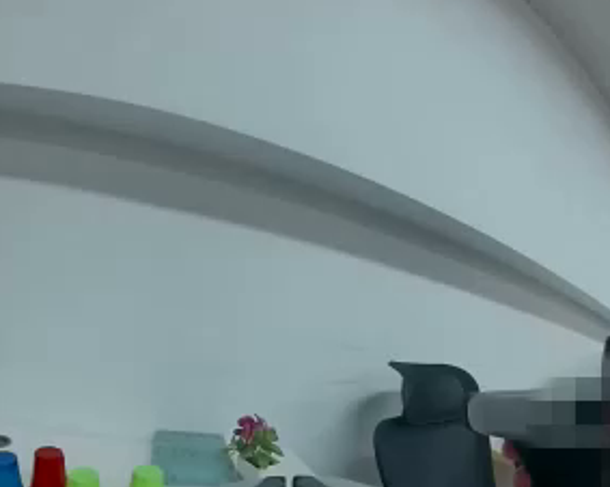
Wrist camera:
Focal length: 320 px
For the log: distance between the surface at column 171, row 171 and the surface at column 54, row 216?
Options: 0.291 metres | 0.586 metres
0.291 metres
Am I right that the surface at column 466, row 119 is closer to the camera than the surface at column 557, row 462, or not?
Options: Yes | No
No
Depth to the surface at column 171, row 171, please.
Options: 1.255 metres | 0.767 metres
0.767 metres
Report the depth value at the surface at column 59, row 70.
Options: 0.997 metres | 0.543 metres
0.543 metres
